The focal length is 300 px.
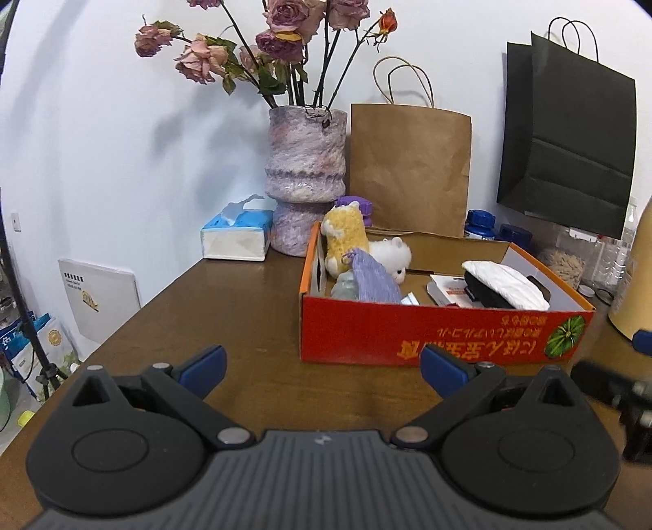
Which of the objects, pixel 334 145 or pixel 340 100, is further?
pixel 340 100

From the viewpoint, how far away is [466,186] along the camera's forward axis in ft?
1.463

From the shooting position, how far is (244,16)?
0.427 meters

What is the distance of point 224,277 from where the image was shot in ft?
1.363

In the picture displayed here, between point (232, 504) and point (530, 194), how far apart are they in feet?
1.665

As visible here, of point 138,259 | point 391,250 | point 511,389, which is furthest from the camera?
point 138,259

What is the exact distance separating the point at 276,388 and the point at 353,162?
382mm

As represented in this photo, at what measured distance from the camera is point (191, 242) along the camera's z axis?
2.136 feet

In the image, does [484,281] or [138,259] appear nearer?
[484,281]

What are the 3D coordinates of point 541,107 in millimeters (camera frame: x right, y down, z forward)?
(340, -257, 331)

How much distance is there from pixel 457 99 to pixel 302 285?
45.6 cm

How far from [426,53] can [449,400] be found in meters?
0.568

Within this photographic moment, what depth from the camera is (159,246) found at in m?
0.670

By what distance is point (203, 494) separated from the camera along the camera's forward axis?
0.128 feet

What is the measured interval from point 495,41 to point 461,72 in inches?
4.34

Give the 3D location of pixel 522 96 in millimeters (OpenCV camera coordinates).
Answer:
(329, -290, 358)

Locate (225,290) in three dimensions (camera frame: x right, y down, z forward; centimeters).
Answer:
(-12.6, 2.4, 37.7)

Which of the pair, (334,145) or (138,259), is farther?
(138,259)

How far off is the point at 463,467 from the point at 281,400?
0.198 m

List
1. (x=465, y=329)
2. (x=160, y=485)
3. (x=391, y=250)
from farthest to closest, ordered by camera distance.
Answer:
(x=391, y=250), (x=465, y=329), (x=160, y=485)

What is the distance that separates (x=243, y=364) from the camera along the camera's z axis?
258 millimetres

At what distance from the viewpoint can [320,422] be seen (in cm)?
20.5

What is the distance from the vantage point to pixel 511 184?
43.6cm
